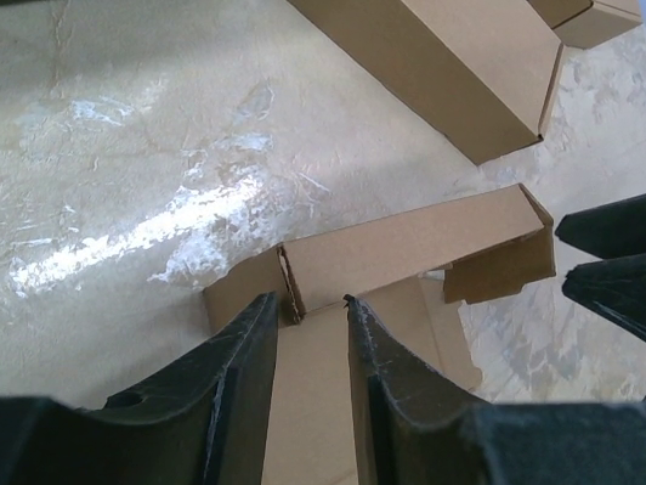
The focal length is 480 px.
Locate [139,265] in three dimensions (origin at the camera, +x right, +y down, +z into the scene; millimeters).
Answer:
(-78, 10, 204)

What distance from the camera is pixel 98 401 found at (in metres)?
0.188

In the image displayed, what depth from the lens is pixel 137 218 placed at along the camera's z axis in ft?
0.678

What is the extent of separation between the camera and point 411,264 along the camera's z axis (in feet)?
0.556

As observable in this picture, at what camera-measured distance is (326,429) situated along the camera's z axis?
235 millimetres

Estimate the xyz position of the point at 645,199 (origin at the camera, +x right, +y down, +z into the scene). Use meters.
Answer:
(0.157, -0.021, 0.223)

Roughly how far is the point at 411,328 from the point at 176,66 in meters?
0.185

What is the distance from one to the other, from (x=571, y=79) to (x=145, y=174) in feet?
1.286

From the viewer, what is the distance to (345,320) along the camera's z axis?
0.252m

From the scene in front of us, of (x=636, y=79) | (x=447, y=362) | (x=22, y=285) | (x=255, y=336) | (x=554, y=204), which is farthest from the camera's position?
(x=636, y=79)

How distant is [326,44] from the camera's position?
277mm

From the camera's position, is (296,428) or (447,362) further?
(447,362)

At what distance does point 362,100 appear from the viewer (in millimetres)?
285

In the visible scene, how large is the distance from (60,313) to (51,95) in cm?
9.0

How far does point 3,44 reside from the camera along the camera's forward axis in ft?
0.626

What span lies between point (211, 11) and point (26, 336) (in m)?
0.175

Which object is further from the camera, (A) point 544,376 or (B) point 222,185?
(A) point 544,376

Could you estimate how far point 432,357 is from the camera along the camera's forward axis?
0.903 ft

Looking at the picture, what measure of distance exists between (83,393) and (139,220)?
0.072 metres

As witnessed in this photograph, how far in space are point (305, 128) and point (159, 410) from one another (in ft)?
0.697

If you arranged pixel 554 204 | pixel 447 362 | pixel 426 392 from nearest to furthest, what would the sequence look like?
pixel 426 392 → pixel 447 362 → pixel 554 204

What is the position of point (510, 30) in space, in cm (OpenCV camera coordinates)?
(12.0, -13.5, 29.3)

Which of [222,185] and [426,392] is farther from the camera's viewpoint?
[222,185]
